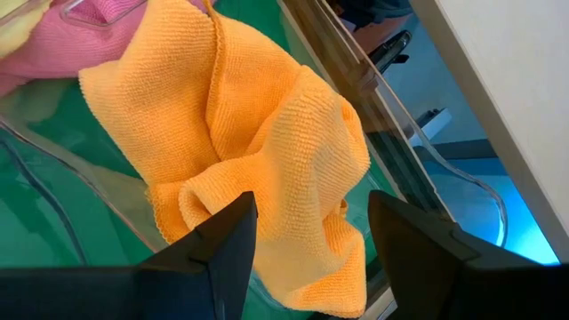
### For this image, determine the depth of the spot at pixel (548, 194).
30.9 centimetres

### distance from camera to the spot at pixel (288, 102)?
12.8 centimetres

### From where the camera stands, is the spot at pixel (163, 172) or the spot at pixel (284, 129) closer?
the spot at pixel (284, 129)

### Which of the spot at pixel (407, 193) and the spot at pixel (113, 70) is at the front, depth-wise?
the spot at pixel (113, 70)

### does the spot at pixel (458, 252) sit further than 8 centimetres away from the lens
no

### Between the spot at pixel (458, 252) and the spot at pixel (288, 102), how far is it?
8.8 centimetres

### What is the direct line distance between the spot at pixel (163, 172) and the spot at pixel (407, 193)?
22.6 centimetres

